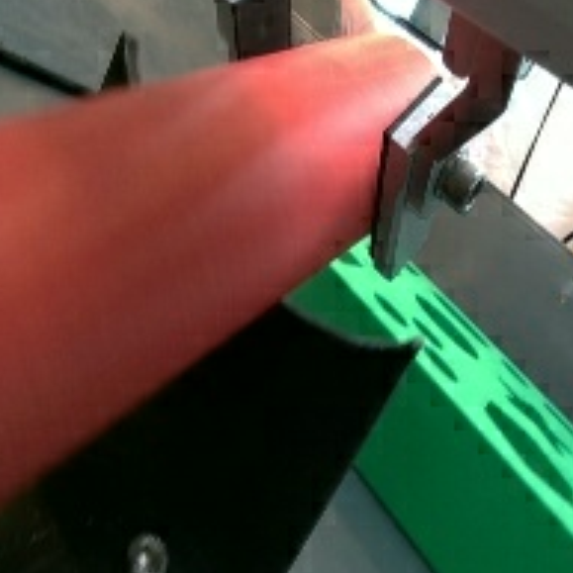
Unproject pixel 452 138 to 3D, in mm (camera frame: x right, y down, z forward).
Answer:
(38, -25, 103)

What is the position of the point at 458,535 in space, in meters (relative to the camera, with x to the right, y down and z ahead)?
(0.072, 0.078, 0.194)

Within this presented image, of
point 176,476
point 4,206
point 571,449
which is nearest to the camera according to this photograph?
point 4,206

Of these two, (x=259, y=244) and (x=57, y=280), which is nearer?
(x=57, y=280)

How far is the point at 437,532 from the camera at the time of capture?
0.649 feet

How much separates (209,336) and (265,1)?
0.261 feet

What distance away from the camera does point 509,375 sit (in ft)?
1.090

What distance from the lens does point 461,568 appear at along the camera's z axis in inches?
7.59

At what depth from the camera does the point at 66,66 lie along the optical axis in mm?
323

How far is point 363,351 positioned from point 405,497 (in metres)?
0.118

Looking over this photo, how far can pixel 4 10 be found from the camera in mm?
288

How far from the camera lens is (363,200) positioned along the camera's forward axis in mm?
115

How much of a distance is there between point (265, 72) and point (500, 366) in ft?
0.950

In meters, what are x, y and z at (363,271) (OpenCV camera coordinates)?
(0.044, -0.006, 0.263)

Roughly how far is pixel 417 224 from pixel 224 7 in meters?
0.071

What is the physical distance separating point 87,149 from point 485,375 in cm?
25.6

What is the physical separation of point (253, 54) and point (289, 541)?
0.105 m

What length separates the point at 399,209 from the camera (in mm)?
115

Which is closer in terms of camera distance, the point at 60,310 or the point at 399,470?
the point at 60,310

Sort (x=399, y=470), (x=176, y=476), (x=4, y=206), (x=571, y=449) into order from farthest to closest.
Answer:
(x=571, y=449), (x=399, y=470), (x=176, y=476), (x=4, y=206)

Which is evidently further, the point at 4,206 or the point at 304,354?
the point at 304,354

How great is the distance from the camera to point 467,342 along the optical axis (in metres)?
0.327

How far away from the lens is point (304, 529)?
0.385ft
